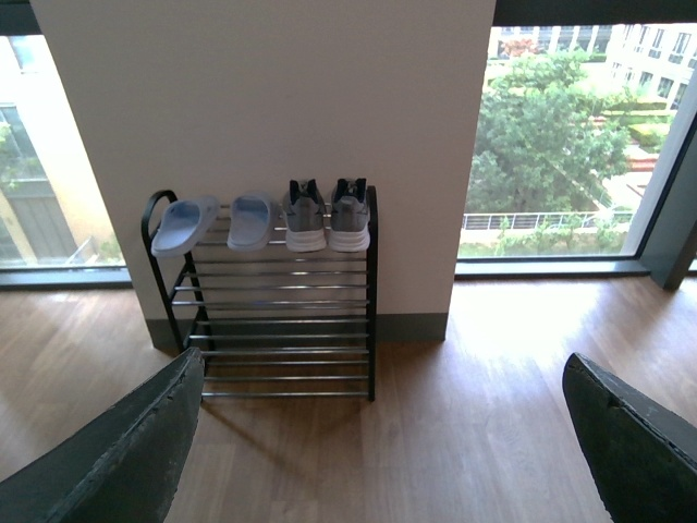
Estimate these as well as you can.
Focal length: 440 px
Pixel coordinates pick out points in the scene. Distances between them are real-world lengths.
**Question:** How far is the spot at [427, 428] away from the spot at [309, 494]? A rough figure will do.
**Answer:** ~29 centimetres.

**Question:** Camera distance of the spot at [578, 224]? A rough figure will do.
**Answer:** ~145 centimetres.

**Question:** Is the spot at [456, 140] nearer to the camera than the spot at [466, 344], or the other way round?
**Answer:** The spot at [456, 140].

**Question:** What is the depth value of the spot at [244, 488]? A rough figure will do.
**Answer:** ~85 centimetres.

**Question:** what depth is the spot at [427, 428] at
A rough figure will do.
**Answer:** ~95 centimetres.

